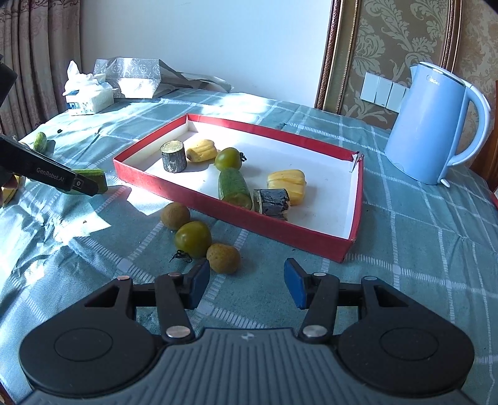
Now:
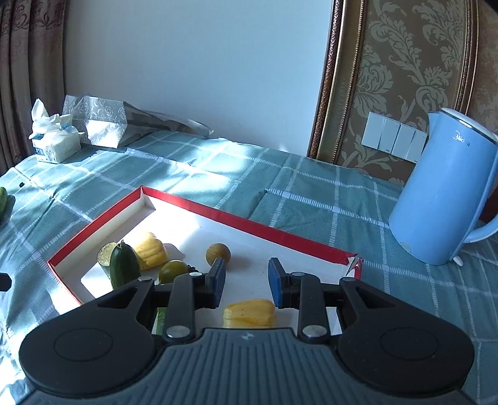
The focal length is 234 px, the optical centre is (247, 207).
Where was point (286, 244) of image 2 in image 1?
[306, 146]
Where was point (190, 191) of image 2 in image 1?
hidden
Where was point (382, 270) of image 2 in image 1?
[381, 177]
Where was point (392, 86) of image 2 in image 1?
[384, 52]
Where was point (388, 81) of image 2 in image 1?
[381, 48]
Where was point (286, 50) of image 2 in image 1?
[295, 23]
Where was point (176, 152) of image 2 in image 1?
[206, 100]
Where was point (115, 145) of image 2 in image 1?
[150, 96]
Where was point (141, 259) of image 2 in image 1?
[197, 154]
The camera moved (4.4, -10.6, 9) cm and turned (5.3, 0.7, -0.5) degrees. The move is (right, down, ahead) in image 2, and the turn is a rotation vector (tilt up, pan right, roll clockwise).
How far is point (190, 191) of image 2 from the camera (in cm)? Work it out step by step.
In image 1: hidden, so can't triangulate
Estimated depth ≈ 38.6 cm
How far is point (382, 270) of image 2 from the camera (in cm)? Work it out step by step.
In image 1: (381, 177)
Lens distortion: too large to triangulate
Estimated depth ≈ 27.6 cm
